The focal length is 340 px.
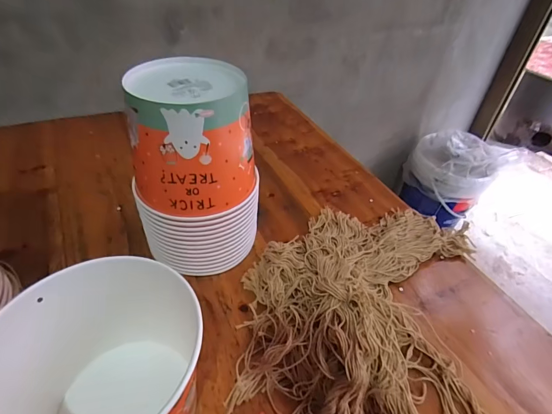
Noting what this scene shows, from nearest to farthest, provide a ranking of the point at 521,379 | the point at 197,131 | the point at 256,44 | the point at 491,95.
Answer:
the point at 197,131 → the point at 521,379 → the point at 256,44 → the point at 491,95

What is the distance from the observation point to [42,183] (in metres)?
0.590

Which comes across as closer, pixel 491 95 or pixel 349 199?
pixel 349 199

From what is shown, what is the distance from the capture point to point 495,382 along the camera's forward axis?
1.257 ft

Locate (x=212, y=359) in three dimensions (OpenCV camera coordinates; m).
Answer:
(-0.071, 0.172, 0.387)

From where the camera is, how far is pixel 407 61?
119.4 centimetres

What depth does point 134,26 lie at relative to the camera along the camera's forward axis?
74.8cm

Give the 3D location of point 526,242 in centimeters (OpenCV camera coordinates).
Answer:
(108.2, 15.4, 148.2)

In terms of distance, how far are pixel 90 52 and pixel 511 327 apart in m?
0.888

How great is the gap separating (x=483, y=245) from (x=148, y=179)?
5.047 feet

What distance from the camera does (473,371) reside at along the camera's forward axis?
1.292ft

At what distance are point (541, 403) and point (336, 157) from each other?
48.3cm

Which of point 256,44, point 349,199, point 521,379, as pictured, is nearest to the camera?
point 521,379

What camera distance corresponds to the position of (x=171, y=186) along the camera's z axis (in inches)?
14.88

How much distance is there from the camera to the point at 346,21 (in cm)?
98.8

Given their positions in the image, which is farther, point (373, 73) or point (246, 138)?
point (373, 73)

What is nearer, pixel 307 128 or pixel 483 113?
pixel 307 128

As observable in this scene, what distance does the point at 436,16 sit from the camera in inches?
44.50

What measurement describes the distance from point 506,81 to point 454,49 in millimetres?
320

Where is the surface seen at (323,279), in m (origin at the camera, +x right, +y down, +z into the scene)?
(0.058, 0.088, 0.416)

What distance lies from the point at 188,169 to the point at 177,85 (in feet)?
0.322

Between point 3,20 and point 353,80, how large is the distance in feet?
2.934

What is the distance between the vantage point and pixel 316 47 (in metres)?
0.999
